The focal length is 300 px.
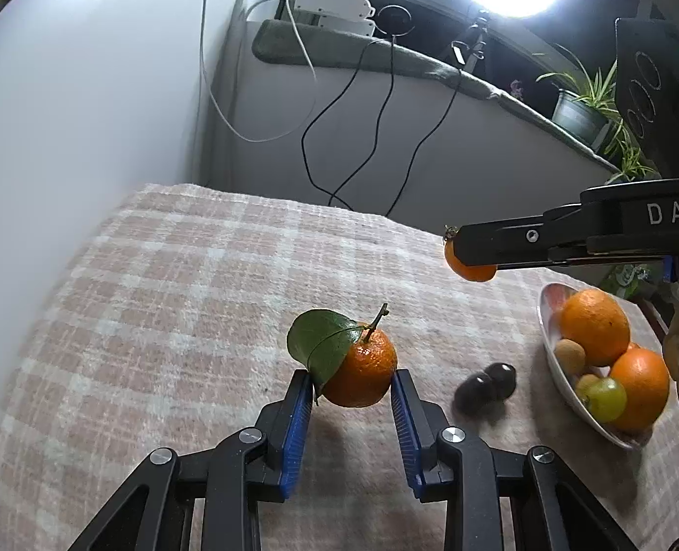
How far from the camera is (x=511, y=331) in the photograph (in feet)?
0.73

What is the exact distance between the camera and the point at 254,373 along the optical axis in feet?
0.48

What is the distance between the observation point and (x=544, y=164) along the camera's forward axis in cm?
51.4

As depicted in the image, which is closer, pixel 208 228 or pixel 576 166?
pixel 208 228

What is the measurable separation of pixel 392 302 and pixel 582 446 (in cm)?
18.9

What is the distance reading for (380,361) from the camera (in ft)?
0.37

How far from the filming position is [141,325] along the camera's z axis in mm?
146

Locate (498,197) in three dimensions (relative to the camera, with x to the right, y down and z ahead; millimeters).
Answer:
(338, -174, 574)

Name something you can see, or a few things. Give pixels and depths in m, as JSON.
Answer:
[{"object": "mandarin", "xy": [365, 372], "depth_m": 0.109}, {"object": "small tan fruit", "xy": [571, 354], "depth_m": 0.179}, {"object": "green grape", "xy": [604, 399], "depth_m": 0.129}]

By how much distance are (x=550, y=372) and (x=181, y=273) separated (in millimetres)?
290

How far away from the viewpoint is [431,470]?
6.5 centimetres

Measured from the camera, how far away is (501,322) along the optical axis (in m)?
0.23

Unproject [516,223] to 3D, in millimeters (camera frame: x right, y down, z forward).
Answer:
(71, -23, 107)

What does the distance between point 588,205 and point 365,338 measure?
9.2 centimetres

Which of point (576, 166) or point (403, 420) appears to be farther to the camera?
point (576, 166)

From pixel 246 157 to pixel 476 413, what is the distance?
1.744 ft

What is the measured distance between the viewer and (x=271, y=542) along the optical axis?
8.4cm

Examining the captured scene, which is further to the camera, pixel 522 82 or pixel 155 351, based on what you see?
pixel 522 82
